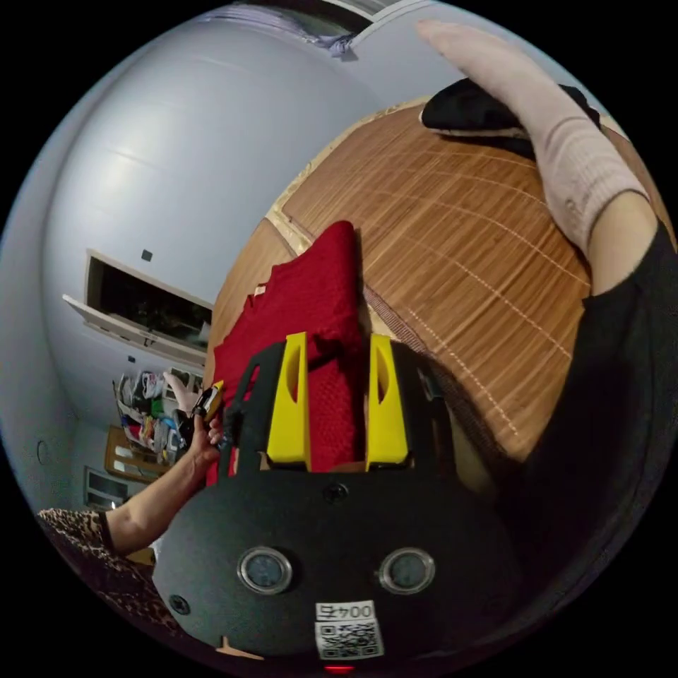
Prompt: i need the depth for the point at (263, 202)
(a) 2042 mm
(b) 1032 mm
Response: (b) 1032 mm

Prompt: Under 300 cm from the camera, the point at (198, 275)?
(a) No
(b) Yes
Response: (b) Yes

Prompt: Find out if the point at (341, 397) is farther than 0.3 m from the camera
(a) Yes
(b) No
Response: (b) No

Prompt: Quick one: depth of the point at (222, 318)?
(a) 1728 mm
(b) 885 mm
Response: (b) 885 mm

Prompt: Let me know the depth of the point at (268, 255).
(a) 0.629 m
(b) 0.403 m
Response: (a) 0.629 m

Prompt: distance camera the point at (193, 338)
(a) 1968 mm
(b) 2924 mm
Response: (b) 2924 mm

